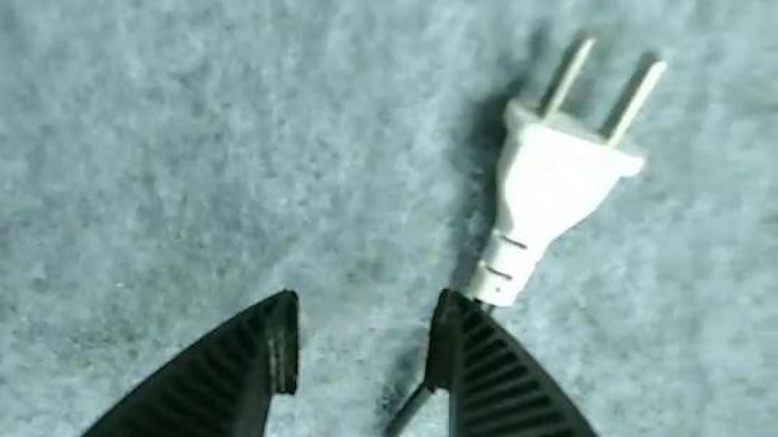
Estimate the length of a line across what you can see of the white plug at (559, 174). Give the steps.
Physical size: about 2.0 cm
Edge pixels: (500, 161), (613, 186)
Apparent size = sqrt((613 - 500)^2 + (186 - 161)^2) = 116 px
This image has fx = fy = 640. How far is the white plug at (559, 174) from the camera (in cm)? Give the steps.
Distance = focal length * physical size / apparent size = 640 * 2.0 / 116 = 11.0 cm
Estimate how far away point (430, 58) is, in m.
0.114
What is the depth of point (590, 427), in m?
0.090
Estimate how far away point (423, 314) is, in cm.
13.8
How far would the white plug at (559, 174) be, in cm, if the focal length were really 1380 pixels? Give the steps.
Distance = focal length * physical size / apparent size = 1380 * 2.0 / 116 = 23.8 cm
